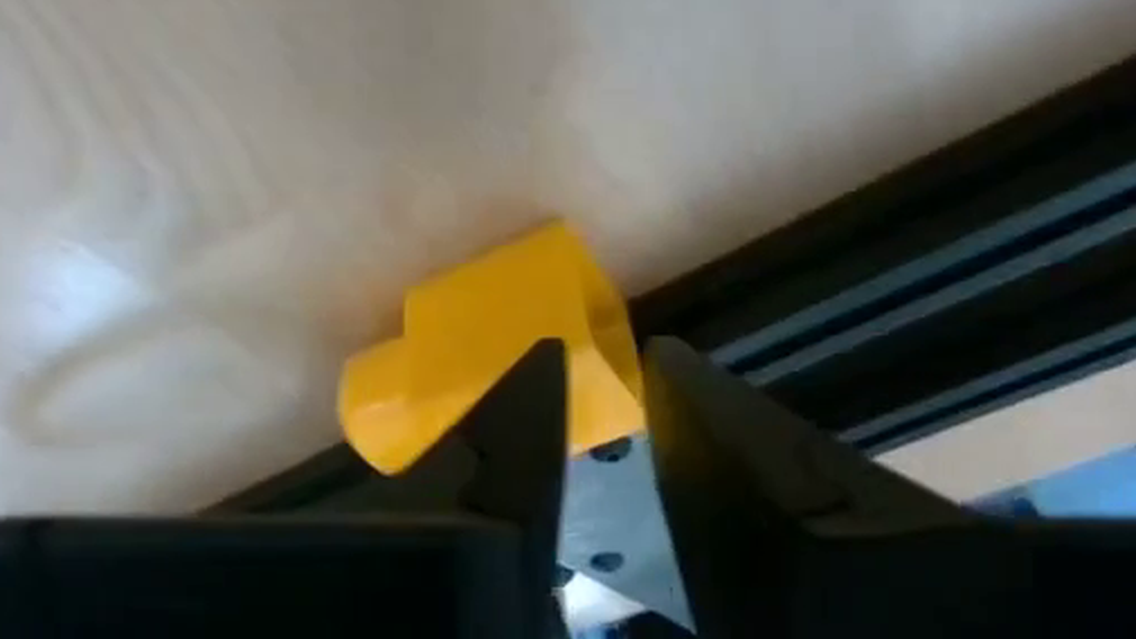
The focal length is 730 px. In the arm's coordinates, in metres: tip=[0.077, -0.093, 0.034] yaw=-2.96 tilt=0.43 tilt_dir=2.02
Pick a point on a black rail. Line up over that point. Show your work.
Black rail: pixel (934, 291)
Going straight down, the gripper lands at: (575, 243)
Offset right in the picture ≈ 0.067 m
Offset up in the picture ≈ -0.011 m
Picture right, in the arm's axes = (cos(yaw), sin(yaw)) = (cos(-2.96), sin(-2.96)) = (-0.984, -0.181)
Picture up, in the arm's axes = (-sin(yaw), cos(yaw)) = (0.181, -0.984)
Move = offset right * picture right + offset up * picture up = 0.067 * (-0.984, -0.181) + (-0.011) * (0.181, -0.984) = (-0.068, -0.001) m
Goal = tip + move = (0.077, -0.093) + (-0.068, -0.001) = (0.009, -0.094) m
Length of the move = sqrt((-0.068)^2 + (-0.001)^2) = 0.068 m
Lined up before moving (within 0.02 m)? 0.068 >= 0.02, so no
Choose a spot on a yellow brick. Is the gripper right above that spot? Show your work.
Yellow brick: pixel (487, 354)
Going straight down, the gripper lands at: (575, 243)
Offset right in the picture ≈ -0.017 m
Offset up in the picture ≈ -0.012 m
Picture right, in the arm's axes = (cos(yaw), sin(yaw)) = (cos(-2.96), sin(-2.96)) = (-0.984, -0.181)
Picture up, in the arm's axes = (-sin(yaw), cos(yaw)) = (0.181, -0.984)
Move = offset right * picture right + offset up * picture up = -0.017 * (-0.984, -0.181) + (-0.012) * (0.181, -0.984) = (0.015, 0.015) m
Goal = tip + move = (0.077, -0.093) + (0.015, 0.015) = (0.092, -0.078) m
Length of the move = sqrt(0.015^2 + 0.015^2) = 0.021 m
Lined up (within 0.02 m)? 0.021 >= 0.02, so no
